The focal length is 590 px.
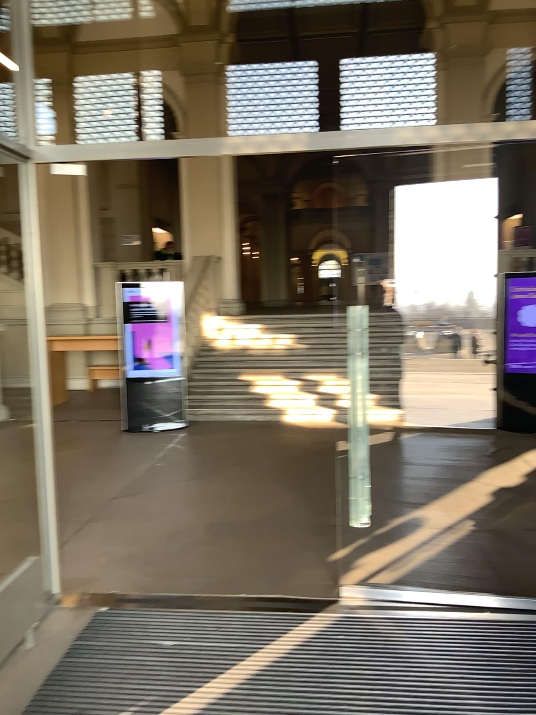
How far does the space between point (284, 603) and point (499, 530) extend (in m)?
1.65

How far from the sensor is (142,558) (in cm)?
360

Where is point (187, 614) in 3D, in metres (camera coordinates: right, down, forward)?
(-0.40, 1.32, 2.96)

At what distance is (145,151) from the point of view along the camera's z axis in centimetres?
298

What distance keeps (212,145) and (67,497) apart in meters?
3.04

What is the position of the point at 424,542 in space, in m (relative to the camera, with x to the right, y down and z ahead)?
(0.99, 1.21, 3.74)

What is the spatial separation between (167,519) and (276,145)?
267 cm

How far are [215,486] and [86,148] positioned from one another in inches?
118

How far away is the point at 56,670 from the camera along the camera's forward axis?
8.32 ft

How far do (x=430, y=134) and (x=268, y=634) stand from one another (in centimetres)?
244

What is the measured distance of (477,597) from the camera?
9.91 feet

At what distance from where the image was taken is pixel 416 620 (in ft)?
9.37

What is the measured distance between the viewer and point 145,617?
2.94 m

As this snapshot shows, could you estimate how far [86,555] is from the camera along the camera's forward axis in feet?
11.9

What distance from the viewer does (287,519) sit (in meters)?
4.20

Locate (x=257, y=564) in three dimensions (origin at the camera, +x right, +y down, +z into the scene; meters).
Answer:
(-0.06, 1.26, 3.49)

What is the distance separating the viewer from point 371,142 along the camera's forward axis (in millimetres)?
2730
